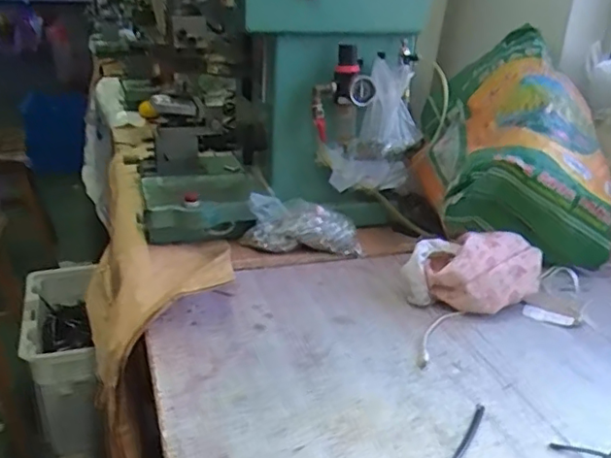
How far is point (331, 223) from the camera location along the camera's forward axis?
910 mm

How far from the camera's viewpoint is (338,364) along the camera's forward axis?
2.147 ft

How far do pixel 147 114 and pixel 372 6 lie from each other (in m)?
0.795

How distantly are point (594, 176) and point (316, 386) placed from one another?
0.519 m

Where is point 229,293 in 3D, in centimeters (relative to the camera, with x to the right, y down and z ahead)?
(-10.1, 8.6, 79.8)

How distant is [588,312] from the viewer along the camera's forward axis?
2.520 ft

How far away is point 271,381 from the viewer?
625 millimetres

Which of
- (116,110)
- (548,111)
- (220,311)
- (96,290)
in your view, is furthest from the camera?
(116,110)

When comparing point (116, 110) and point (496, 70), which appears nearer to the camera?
point (496, 70)

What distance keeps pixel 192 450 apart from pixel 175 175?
1.981 ft

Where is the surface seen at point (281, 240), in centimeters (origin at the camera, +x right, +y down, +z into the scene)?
(-3.6, 1.7, 89.4)

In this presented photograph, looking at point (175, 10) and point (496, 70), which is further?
point (496, 70)

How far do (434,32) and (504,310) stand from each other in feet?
2.560

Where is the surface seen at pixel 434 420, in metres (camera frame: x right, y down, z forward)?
(0.124, 0.184, 0.577)

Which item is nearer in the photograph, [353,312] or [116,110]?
[353,312]

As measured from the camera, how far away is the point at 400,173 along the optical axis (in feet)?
3.096

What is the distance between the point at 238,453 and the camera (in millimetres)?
525

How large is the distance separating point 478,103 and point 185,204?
1.727 feet

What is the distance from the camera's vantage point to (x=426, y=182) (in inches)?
40.39

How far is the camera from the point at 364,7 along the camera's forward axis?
3.377ft

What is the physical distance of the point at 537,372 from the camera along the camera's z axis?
0.661 metres

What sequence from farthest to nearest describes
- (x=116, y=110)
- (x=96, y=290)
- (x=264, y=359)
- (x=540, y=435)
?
1. (x=116, y=110)
2. (x=96, y=290)
3. (x=264, y=359)
4. (x=540, y=435)

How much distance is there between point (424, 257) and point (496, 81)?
41.2 cm
